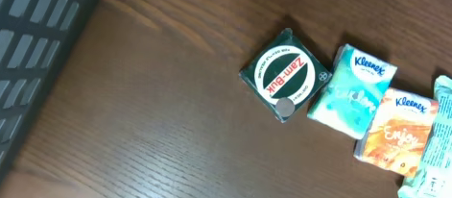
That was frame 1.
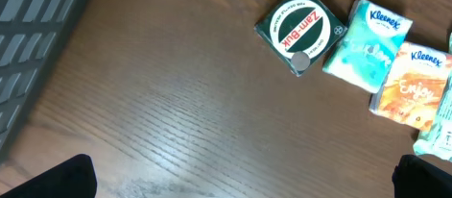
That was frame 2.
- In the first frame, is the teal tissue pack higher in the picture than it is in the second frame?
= no
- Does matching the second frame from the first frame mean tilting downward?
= yes
